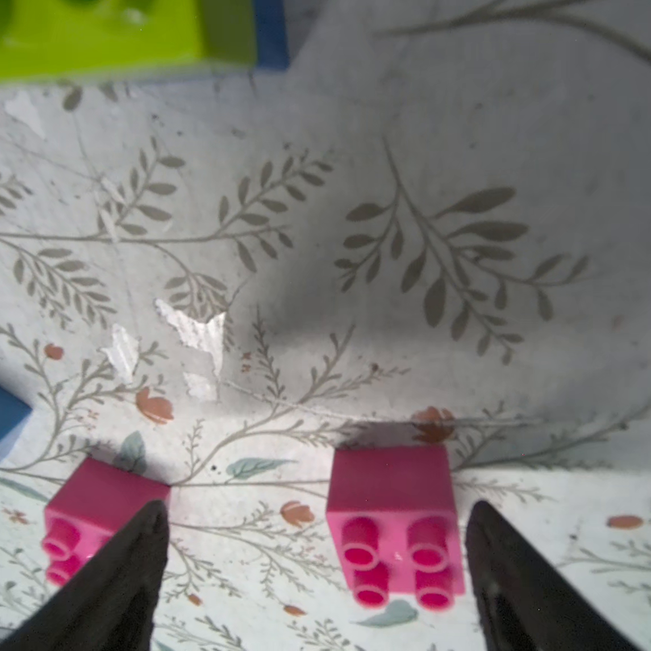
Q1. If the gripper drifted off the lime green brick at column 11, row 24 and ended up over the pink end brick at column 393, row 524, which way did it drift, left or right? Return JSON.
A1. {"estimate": "right"}

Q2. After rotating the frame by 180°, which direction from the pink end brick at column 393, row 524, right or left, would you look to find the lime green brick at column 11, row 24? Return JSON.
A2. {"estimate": "right"}

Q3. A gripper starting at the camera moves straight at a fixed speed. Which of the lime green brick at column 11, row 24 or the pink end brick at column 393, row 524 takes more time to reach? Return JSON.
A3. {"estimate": "the pink end brick"}

